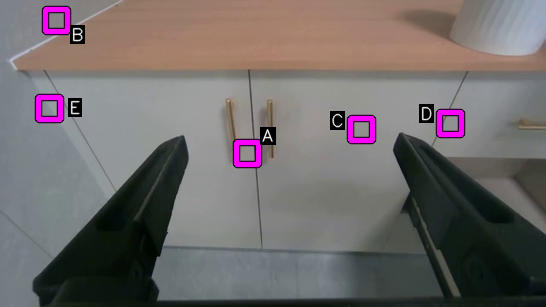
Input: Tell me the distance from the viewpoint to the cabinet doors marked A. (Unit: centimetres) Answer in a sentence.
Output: The depth at the cabinet doors marked A is 61.3 cm.
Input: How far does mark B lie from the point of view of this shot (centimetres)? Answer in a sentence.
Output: The distance between the lens and mark B is 57.2 cm.
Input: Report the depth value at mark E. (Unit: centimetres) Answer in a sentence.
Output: The distance from the camera to mark E comes out to 54.9 cm.
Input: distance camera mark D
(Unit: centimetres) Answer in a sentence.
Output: Looking through the camera, mark D is about 53.8 cm away.
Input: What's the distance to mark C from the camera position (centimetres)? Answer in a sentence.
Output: The distance from the camera to mark C comes out to 55.5 cm.
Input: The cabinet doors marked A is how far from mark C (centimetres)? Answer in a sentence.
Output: A string stretched from mark C to the cabinet doors marked A would measure 24.1 cm.
